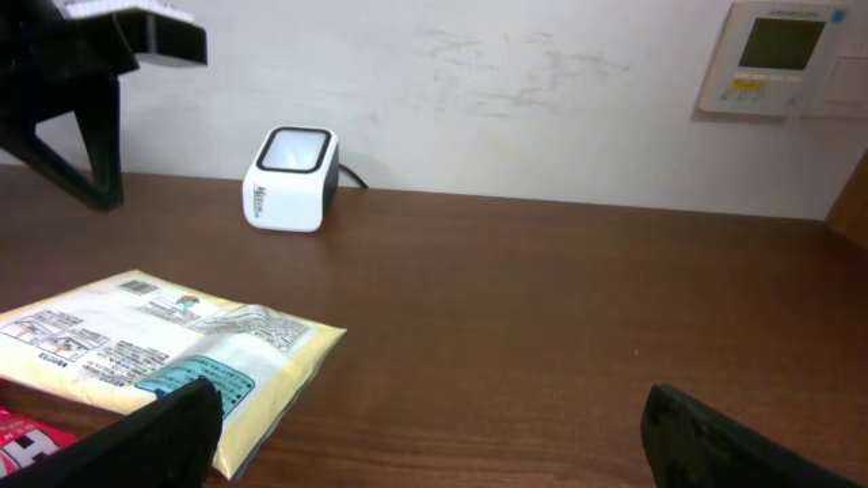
Input: From the camera's view, to which side is the barcode label at (137, 286) displaced from the gripper, right or left?
Output: left
Input: Would the NumPy slice img[:, img.shape[1] // 2:] include the barcode label at (137, 286)?
Output: no
Input: Suppose the photo fades out column by column, beginning on the right. Is the red packet at (31, 439) gone before the middle of the picture?
Output: no
Input: To slide the red packet at (31, 439) away from the centre of the photo, which side of it should you push on, left or right?
Output: right
